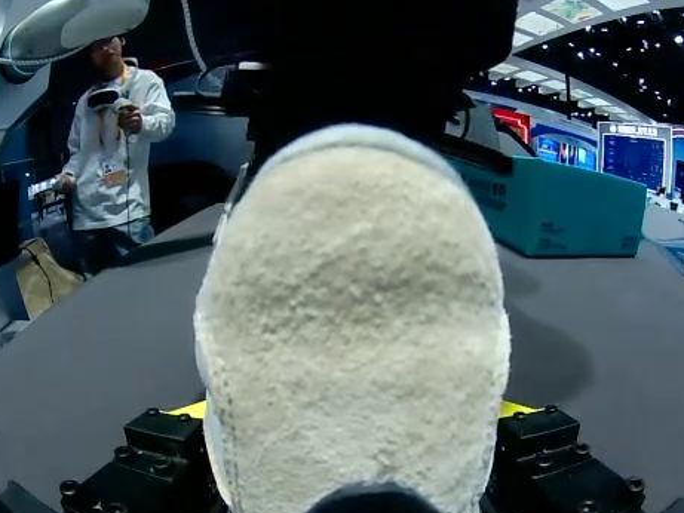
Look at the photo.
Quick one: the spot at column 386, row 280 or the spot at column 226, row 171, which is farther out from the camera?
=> The spot at column 226, row 171, it's more distant.
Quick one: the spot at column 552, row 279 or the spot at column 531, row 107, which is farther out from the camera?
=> The spot at column 531, row 107, it's more distant.
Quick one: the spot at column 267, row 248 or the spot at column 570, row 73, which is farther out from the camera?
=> The spot at column 570, row 73, it's more distant.
